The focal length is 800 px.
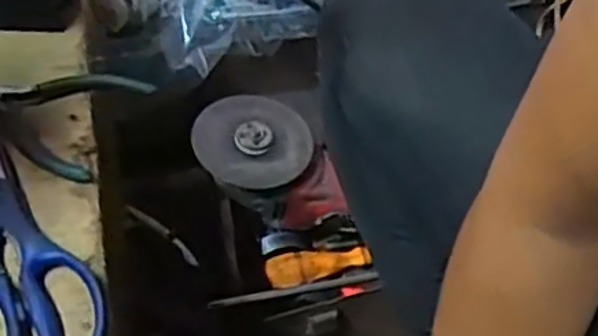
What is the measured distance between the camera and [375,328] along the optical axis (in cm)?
68.4

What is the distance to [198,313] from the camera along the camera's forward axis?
0.73 meters

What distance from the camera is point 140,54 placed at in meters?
0.74

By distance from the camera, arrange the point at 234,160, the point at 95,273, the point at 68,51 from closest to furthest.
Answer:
the point at 95,273, the point at 68,51, the point at 234,160

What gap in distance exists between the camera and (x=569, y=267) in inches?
13.75

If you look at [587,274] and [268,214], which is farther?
[268,214]

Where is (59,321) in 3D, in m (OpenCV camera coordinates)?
(-0.118, 0.076, 0.421)

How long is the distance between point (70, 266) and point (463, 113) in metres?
0.23

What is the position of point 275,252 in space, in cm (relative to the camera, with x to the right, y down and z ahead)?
(-2.0, 7.7, 74.1)

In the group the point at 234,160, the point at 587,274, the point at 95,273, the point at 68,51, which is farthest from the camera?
the point at 234,160

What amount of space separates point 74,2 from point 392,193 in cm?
25.7

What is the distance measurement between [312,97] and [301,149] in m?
0.16

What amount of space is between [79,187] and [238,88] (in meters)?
0.35

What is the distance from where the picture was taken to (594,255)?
0.35m

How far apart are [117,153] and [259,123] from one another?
0.719 feet

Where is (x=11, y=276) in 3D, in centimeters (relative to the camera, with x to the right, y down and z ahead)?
(-14.9, 5.6, 44.3)

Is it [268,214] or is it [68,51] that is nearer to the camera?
[68,51]

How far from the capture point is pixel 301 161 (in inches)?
26.64

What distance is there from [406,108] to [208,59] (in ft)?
0.99

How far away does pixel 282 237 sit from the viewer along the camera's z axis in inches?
29.02

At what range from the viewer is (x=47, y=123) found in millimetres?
516

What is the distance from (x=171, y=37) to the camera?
732 mm

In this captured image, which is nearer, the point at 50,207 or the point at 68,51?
the point at 50,207
